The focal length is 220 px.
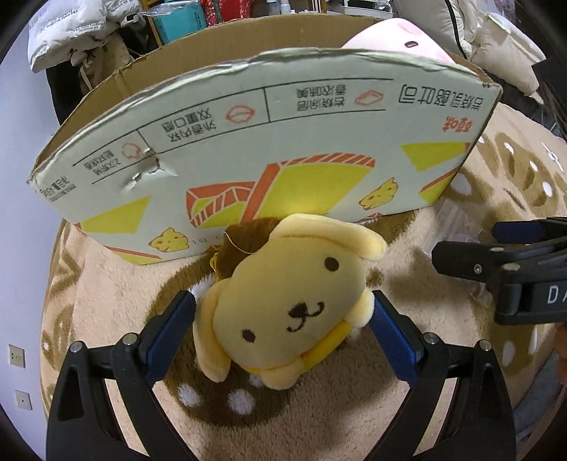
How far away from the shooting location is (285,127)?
0.216 feet

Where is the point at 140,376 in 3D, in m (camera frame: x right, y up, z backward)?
(-0.043, -0.045, -0.046)

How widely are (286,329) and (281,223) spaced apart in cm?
5.0

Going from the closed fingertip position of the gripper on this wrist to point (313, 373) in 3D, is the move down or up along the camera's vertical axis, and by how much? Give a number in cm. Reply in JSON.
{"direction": "down", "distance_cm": 4.7}

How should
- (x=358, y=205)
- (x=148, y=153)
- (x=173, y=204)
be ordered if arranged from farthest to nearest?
(x=358, y=205), (x=173, y=204), (x=148, y=153)

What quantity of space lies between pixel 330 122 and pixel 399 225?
0.106 meters

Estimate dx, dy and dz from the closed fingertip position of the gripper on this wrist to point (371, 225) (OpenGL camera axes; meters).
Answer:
(0.064, 0.039, -0.013)

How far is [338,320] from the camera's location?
9.1 cm

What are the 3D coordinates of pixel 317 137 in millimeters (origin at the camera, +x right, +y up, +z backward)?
(13, 34, -72)

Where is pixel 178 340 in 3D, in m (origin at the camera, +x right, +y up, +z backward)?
(-0.046, -0.050, -0.083)

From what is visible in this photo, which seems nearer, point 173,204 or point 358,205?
point 173,204

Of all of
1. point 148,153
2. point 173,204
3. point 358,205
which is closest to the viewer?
point 148,153

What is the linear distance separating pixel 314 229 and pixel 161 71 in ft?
0.612

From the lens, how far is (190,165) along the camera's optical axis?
7.2 centimetres

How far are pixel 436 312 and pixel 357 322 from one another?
0.069 meters

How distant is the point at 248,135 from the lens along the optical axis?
0.066 m

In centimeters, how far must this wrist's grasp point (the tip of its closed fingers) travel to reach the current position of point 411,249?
9.4

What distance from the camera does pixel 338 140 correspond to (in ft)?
0.246

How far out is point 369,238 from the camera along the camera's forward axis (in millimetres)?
98

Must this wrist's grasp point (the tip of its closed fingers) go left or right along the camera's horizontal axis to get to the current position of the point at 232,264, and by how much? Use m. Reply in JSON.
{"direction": "left", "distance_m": 0.025}

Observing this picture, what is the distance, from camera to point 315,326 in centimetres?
8.6

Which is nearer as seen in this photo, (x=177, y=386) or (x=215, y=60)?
(x=177, y=386)

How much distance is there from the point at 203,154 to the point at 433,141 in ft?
0.336

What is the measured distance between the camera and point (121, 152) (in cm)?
5.7

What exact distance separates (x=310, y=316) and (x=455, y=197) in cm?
16.4

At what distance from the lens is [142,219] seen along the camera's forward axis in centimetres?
9.3

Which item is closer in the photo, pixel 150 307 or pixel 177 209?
pixel 177 209
